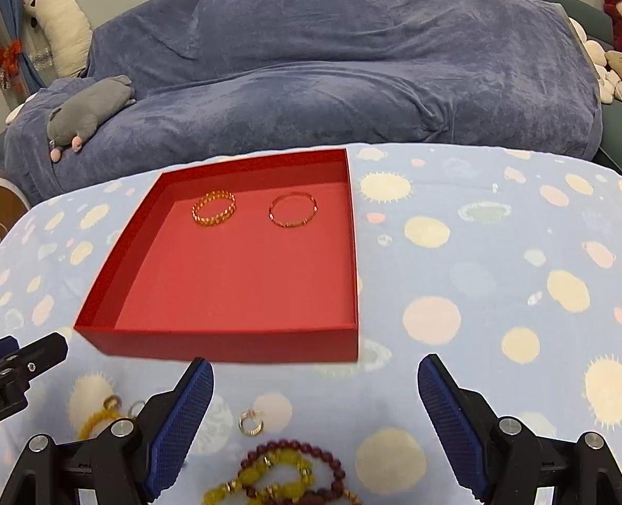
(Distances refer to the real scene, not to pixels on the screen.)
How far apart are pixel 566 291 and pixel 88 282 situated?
20.99 inches

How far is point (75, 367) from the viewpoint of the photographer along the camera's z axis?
247 millimetres

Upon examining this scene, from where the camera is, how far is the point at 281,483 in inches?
6.68

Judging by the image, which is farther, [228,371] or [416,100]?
[416,100]

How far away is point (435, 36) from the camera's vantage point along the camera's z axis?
0.943m

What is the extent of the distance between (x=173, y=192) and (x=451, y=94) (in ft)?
2.556

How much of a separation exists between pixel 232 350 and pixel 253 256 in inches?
4.74

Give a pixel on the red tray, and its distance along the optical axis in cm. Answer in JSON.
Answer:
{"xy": [220, 342], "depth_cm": 21.3}

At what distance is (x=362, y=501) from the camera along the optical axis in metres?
0.155

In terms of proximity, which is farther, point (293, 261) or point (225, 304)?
point (293, 261)

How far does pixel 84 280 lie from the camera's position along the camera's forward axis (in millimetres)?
337

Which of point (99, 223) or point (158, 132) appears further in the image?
point (158, 132)

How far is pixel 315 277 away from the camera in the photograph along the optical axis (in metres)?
0.291

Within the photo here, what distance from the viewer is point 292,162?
37.8cm

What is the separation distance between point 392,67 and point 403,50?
0.137 metres

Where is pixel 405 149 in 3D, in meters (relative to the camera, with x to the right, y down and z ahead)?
(0.137, -0.154, 0.446)

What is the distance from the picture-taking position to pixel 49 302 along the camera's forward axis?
1.046 ft

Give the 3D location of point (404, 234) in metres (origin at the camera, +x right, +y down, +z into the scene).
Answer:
(0.094, -0.019, 0.318)
